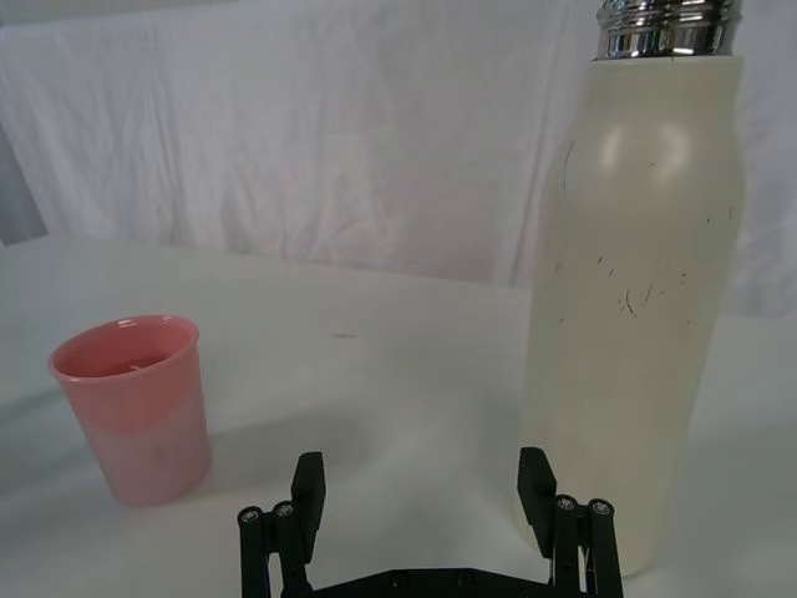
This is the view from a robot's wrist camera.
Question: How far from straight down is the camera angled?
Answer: Roughly 67 deg

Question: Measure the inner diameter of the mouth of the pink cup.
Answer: Roughly 61 mm

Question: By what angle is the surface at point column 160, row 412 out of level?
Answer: Roughly 82 deg

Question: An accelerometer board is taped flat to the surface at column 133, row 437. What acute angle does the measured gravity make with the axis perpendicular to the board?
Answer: Roughly 85 deg

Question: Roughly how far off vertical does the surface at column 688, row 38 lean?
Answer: Roughly 10 deg

